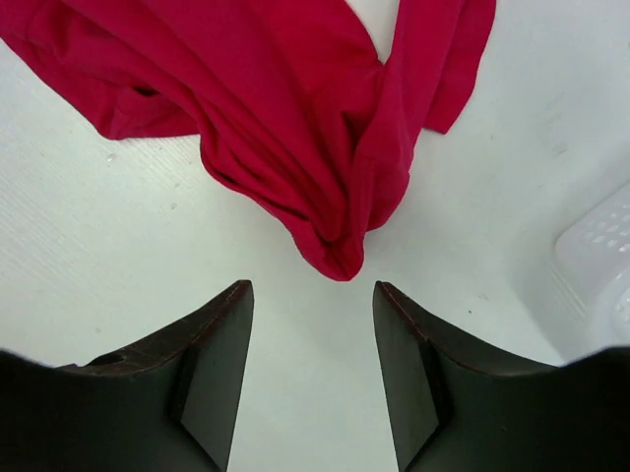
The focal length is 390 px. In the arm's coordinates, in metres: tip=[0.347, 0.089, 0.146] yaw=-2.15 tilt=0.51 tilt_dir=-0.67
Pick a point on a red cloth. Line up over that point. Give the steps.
Red cloth: pixel (309, 125)
Where the gripper would land: (306, 220)
Error right in the image ≈ 0.003 m
Error up in the image ≈ 0.052 m
Image right, in the arm's axes = (cos(yaw), sin(yaw)) = (cos(-2.15), sin(-2.15)) = (-0.547, -0.837)
Image up, in the arm's axes = (-sin(yaw), cos(yaw)) = (0.837, -0.547)
Move = error right × image right + error up × image up = 0.003 × (-0.547, -0.837) + 0.052 × (0.837, -0.547) = (0.042, -0.031) m
Target = tip + move = (0.347, 0.089) + (0.042, -0.031) = (0.389, 0.058) m
Length of the move = √(0.042² + (-0.031)²) = 0.052 m
Lined up before moving (within 0.02 m)? 0.052 ≥ 0.02, so no
